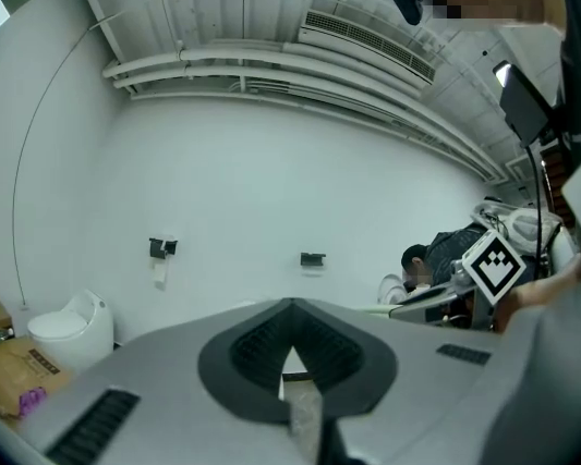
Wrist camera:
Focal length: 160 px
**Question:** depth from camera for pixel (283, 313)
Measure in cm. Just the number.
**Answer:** 9.9

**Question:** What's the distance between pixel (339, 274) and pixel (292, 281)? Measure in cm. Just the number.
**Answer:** 39.5

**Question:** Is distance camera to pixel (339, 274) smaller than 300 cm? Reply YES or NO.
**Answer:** YES

